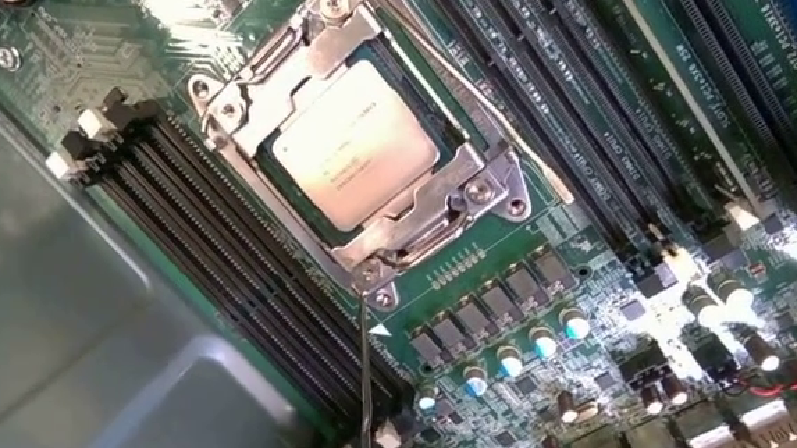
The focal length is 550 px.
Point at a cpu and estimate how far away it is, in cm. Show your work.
Pixel: (352, 144)
Edge pixels: (302, 189), (405, 102)
Size in the image = √((405 - 302)² + (189 - 102)²) = 135 px
Physical size ≈ 4.3 cm
Depth = focal length · physical size / size in the image = 550 · 4.3 / 135 = 17.5 cm
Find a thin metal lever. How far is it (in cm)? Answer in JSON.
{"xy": [366, 383], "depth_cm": 21.0}
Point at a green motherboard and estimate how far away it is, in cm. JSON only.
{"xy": [589, 312], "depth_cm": 19.0}
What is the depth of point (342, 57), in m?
0.16
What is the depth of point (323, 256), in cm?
19.8
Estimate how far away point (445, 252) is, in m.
0.19
